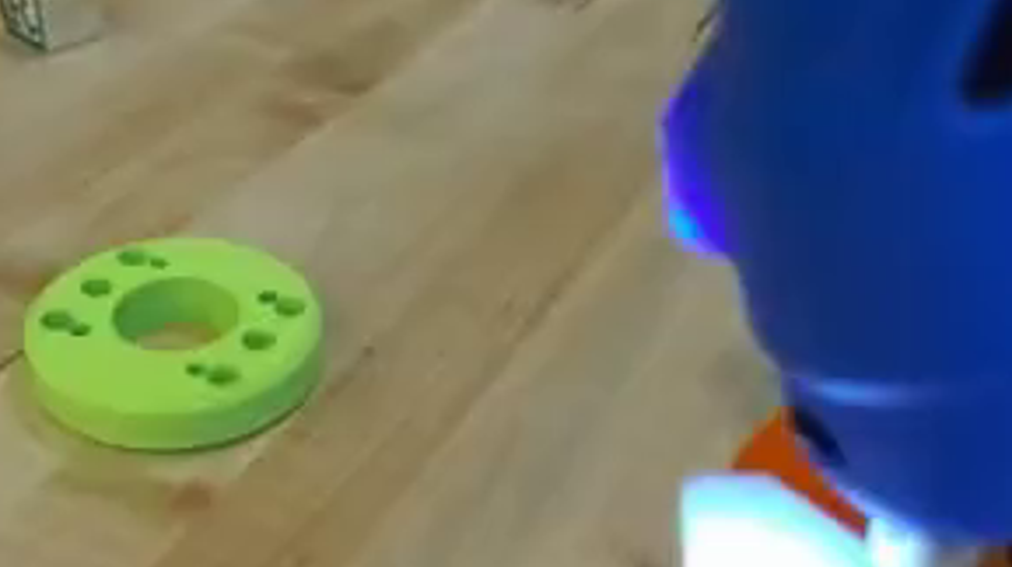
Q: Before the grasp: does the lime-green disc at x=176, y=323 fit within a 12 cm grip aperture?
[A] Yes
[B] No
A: A
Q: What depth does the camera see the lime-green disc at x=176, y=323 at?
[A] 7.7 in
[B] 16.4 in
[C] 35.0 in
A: B
